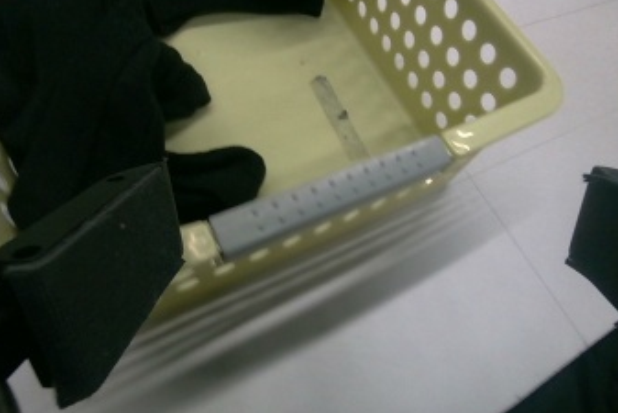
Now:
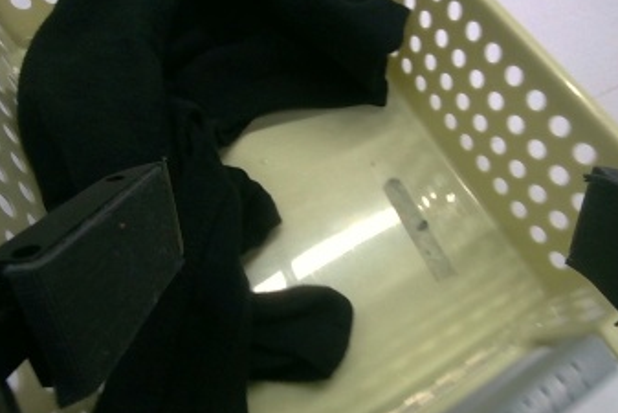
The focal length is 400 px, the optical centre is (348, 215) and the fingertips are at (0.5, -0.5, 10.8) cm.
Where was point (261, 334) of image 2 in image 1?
[183, 180]
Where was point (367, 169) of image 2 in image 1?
[297, 67]
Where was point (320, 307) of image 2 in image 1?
[235, 161]
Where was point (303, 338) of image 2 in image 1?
[216, 181]
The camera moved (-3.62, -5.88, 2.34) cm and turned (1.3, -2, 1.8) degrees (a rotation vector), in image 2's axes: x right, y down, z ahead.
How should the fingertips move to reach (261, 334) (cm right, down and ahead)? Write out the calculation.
Same point in image 1: (183, 180)
Lens distortion: small
Corrected for the turn = (183, 180) rotated by (-1.3, 2, -1.8) degrees = (198, 194)
Shift in y = 194 - 334 = -140 px
Pixels from centre = 194 - 215 = -21 px
Depth = (focal length * move down - pixels from centre * move ahead) / shift = (400 * (-5.88) - (-21) * 2.34) / (-140) = (-2352 - (-49.14)) / (-140) = -2302.86 / (-140) = 16.4 cm
Right of the camera = (x - centre x) * depth / focal length = (261 - 348) * 16.4 / 400 = -3.6 cm
Down from the camera = (y - centre y) * depth / focal length = (334 - 215) * 16.4 / 400 = 4.9 cm
Offset = (right, down, depth) - fingertips = (-3.6, 4.9, 16.4) - (0.5, -0.5, 10.8) = (-4.1, 5.4, 5.6) cm
Between the fingers? no
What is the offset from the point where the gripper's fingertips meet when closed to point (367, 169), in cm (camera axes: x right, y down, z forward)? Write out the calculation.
Same point in image 1: (297, 67)
Lens distortion: small
Corrected for the turn = (297, 67) rotated by (-1.3, 2, -1.8) degrees = (307, 79)
Shift in y = 79 - 169 = -90 px
Pixels from centre = 79 - 215 = -136 px
Depth = (focal length * move down - pixels from centre * move ahead) / shift = (400 * (-5.88) - (-136) * 2.34) / (-90) = (-2352 - (-318.24)) / (-90) = -2033.76 / (-90) = 22.6 cm
Right of the camera = (x - centre x) * depth / focal length = (367 - 348) * 22.6 / 400 = 1.1 cm
Down from the camera = (y - centre y) * depth / focal length = (169 - 215) * 22.6 / 400 = -2.6 cm
Offset = (right, down, depth) - fingertips = (1.1, -2.6, 22.6) - (0.5, -0.5, 10.8) = (0.6, -2.1, 11.8) cm
Between the fingers? no
